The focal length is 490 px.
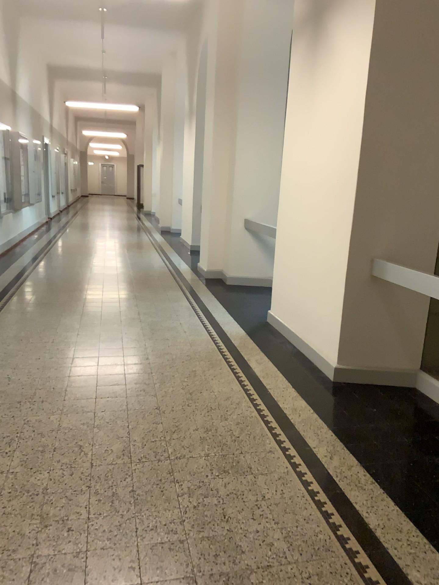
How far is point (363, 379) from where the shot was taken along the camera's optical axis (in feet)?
12.1

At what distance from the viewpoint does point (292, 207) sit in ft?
14.9

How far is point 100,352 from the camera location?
4.11 metres

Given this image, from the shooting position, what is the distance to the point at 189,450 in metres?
2.69

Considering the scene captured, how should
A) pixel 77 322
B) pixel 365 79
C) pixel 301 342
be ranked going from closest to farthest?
1. pixel 365 79
2. pixel 301 342
3. pixel 77 322

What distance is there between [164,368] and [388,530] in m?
2.12

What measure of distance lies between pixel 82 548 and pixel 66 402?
1.35 metres

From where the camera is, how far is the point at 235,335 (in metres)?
4.66

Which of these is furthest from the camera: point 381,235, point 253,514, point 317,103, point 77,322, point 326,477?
point 77,322

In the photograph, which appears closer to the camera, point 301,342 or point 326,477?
point 326,477

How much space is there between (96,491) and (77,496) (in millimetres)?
84

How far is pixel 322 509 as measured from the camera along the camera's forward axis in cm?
223

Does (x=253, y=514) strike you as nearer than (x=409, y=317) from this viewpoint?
Yes

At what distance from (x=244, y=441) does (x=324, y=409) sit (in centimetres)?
72

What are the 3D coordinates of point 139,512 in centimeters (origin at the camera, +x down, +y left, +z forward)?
(98, 36, 217)

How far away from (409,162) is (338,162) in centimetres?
53

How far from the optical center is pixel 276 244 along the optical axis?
15.7 feet

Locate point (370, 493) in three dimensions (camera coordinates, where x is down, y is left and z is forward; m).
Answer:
(0.98, -0.72, 2.37)

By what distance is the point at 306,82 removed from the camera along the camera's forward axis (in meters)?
4.33

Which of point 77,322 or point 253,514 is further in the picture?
point 77,322

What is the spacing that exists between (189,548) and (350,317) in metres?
2.15

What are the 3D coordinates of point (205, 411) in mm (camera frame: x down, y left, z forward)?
(776, 94, 3152)

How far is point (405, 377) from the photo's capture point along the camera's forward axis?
366 centimetres
